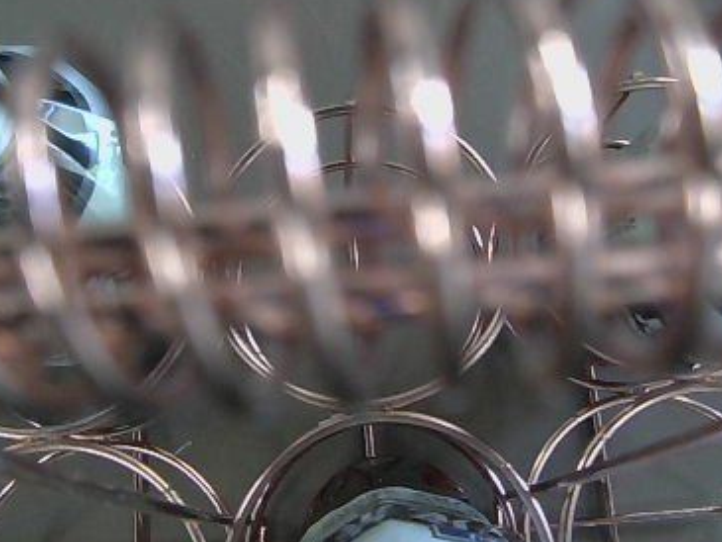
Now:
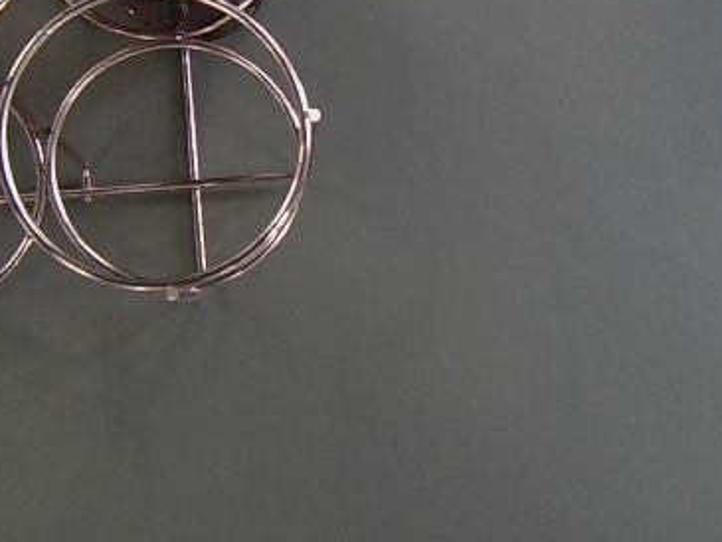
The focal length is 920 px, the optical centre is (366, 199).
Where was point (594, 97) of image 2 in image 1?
out of view
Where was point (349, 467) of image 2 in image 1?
out of view
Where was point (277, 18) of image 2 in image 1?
hidden
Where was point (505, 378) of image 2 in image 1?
out of view
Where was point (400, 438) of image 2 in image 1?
out of view
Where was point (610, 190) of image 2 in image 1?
out of view
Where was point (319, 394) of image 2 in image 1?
out of view
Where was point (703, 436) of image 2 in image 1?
out of view
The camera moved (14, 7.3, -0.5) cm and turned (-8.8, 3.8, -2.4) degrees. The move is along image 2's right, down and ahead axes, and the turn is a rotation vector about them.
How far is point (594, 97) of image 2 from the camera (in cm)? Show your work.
Match in image 1: out of view, so can't triangulate
Depth by eye ≈ 39.0 cm
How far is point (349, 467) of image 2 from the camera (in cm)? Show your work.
Match in image 1: out of view, so can't triangulate
Depth by eye ≈ 36.5 cm
